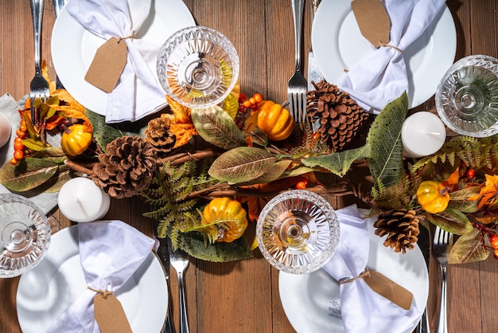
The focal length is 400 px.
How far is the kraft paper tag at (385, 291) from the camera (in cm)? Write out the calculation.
Edge pixels: (364, 275), (411, 304)
Real size ≈ 9.6 cm
Size in the image = sqrt((411 - 364)^2 + (304 - 275)^2) = 55 px
Distance = focal length * real size / size in the image = 400 * 9.6 / 55 = 69.8 cm
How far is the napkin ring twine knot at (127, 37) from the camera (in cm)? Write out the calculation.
Edge pixels: (118, 41), (135, 34)
Real size ≈ 3.3 cm
Size in the image = sqrt((135 - 118)^2 + (41 - 34)^2) = 18 px
Distance = focal length * real size / size in the image = 400 * 3.3 / 18 = 73.3 cm
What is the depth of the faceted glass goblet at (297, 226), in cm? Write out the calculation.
Edge pixels: (297, 190), (297, 274)
Real size ≈ 13.4 cm
Size in the image = 274 - 190 = 84 px
Distance = focal length * real size / size in the image = 400 * 13.4 / 84 = 63.8 cm
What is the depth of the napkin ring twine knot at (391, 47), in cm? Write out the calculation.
Edge pixels: (381, 44), (403, 51)
Real size ≈ 4.0 cm
Size in the image = sqrt((403 - 381)^2 + (51 - 44)^2) = 23 px
Distance = focal length * real size / size in the image = 400 * 4.0 / 23 = 69.6 cm
